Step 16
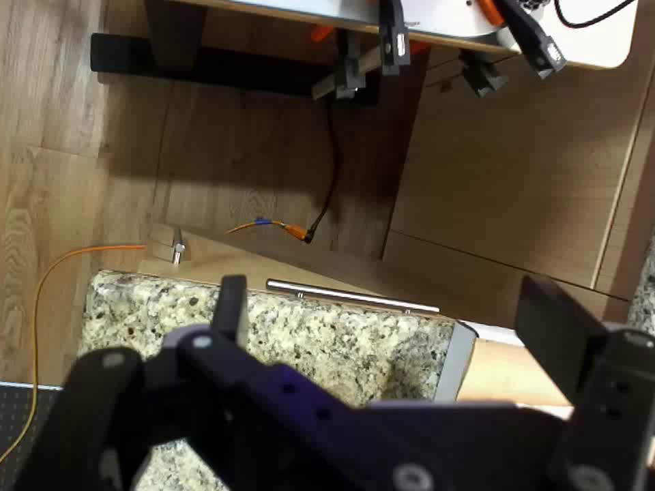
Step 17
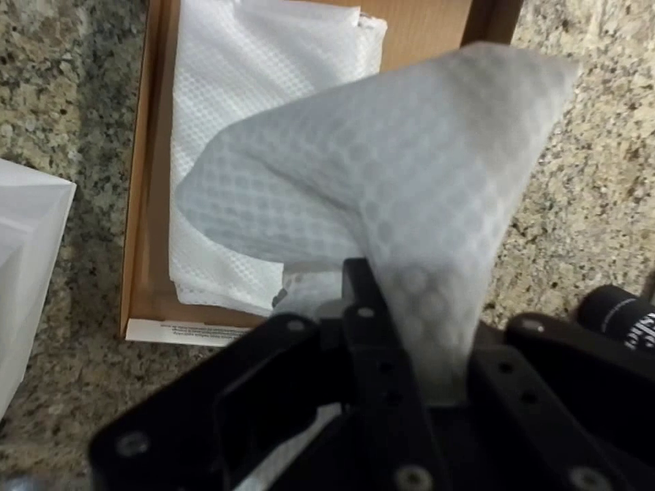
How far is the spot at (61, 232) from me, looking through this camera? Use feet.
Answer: roughly 1.5ft
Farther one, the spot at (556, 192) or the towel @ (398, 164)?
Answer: the spot at (556, 192)
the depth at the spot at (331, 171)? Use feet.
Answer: roughly 0.5ft
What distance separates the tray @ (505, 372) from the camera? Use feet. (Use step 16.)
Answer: roughly 1.6ft
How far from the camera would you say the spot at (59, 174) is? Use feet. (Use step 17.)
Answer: roughly 1.5ft
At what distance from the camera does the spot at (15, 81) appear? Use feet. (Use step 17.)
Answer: roughly 1.4ft
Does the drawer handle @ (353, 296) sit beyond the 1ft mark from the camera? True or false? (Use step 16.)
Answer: true
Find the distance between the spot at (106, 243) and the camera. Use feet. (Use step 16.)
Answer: roughly 4.0ft
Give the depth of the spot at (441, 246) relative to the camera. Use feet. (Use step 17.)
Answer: roughly 0.4ft
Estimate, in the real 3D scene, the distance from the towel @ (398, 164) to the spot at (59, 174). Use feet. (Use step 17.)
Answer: roughly 1.4ft
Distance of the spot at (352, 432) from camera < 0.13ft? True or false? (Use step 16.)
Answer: false
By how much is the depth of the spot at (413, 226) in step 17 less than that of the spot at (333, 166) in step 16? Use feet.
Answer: 4.0ft
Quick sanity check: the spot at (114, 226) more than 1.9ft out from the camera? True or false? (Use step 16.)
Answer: true
